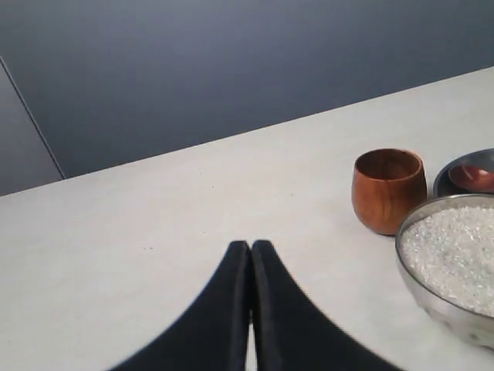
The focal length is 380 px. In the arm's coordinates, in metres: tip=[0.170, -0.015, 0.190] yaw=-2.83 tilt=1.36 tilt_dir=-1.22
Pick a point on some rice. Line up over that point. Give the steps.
Rice: at (455, 254)
Spot straight below the gripper: below the image
Offset right in the image ~ 0.145 m
Offset up in the image ~ 0.139 m
Image right, in the arm's axes = (cos(yaw), sin(yaw)) = (cos(-2.83), sin(-2.83)) = (-0.952, -0.307)
Image up, in the arm's axes = (-sin(yaw), cos(yaw)) = (0.307, -0.952)
Move = offset right * image right + offset up * image up = 0.145 * (-0.952, -0.307) + 0.139 * (0.307, -0.952) = (-0.095, -0.177) m
Goal = tip + move = (0.170, -0.015) + (-0.095, -0.177) = (0.075, -0.192) m
Length of the move = sqrt((-0.095)**2 + (-0.177)**2) = 0.201 m
Already lined up (within 0.02 m)? 0.201 >= 0.02, so no
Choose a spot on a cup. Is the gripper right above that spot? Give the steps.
Cup: at (387, 188)
Spot straight below the gripper: below the image
Offset right in the image ~ 0.116 m
Offset up in the image ~ 0.219 m
Image right, in the arm's axes = (cos(yaw), sin(yaw)) = (cos(-2.83), sin(-2.83)) = (-0.952, -0.307)
Image up, in the arm's axes = (-sin(yaw), cos(yaw)) = (0.307, -0.952)
Move = offset right * image right + offset up * image up = 0.116 * (-0.952, -0.307) + 0.219 * (0.307, -0.952) = (-0.043, -0.244) m
Goal = tip + move = (0.170, -0.015) + (-0.043, -0.244) = (0.127, -0.259) m
Length of the move = sqrt((-0.043)**2 + (-0.244)**2) = 0.248 m
Lined up (within 0.02 m)? 0.248 >= 0.02, so no
